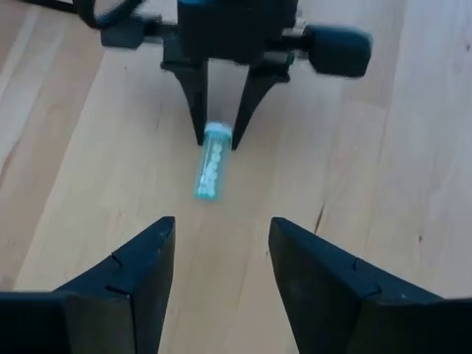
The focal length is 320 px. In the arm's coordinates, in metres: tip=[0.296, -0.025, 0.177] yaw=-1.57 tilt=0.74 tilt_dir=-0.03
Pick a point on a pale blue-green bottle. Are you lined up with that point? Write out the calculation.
Pale blue-green bottle: pixel (217, 132)
Spot straight below the gripper: (200, 280)
Error right in the picture ~ 0.013 m
Error up in the picture ~ 0.111 m
Picture right, in the arm's axes = (cos(yaw), sin(yaw)) = (cos(-1.57), sin(-1.57)) = (0.001, -1.000)
Picture up, in the arm's axes = (-sin(yaw), cos(yaw)) = (1.000, 0.001)
Move = error right * picture right + error up * picture up = 0.013 * (0.001, -1.000) + 0.111 * (1.000, 0.001) = (0.111, -0.013) m
New position = tip + move = (0.296, -0.025) + (0.111, -0.013) = (0.407, -0.038) m
Length of the move = sqrt(0.111**2 + (-0.013)**2) = 0.112 m
Lined up (within 0.02 m)? 0.112 >= 0.02, so no
